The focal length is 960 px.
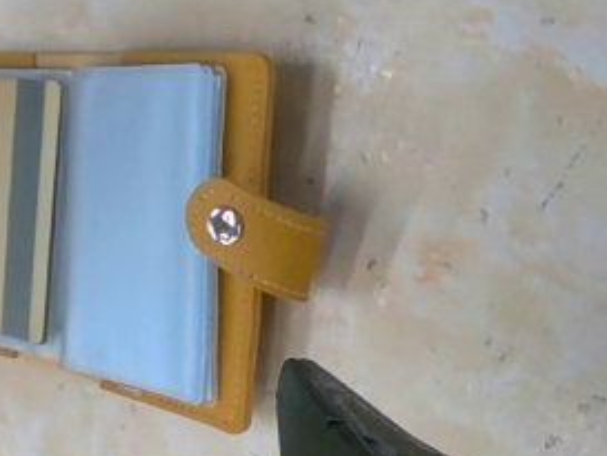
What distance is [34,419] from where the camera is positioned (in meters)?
0.322

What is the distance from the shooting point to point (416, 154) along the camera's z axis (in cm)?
25.2

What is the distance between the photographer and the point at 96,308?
0.287 metres

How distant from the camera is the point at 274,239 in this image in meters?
0.241

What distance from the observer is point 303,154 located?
0.879 feet

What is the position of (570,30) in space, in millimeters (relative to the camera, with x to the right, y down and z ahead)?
(59, -45, 234)

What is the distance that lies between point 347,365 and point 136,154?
8.4cm

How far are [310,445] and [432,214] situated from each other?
0.133 m

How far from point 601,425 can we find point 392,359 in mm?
52

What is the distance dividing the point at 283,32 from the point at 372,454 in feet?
0.600

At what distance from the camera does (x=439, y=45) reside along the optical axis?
0.248 m

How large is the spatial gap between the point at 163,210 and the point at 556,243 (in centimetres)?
10.2

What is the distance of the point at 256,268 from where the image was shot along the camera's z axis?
242 mm

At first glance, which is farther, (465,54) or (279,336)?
(279,336)

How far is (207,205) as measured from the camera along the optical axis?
0.796 feet

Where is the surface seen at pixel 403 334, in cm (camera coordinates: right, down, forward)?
(2.4, 2.8, 25.6)

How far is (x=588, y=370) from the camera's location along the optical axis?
0.769 feet

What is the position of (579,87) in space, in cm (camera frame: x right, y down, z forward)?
(6.1, -3.2, 23.3)

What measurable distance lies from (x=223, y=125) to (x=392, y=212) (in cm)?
5.0
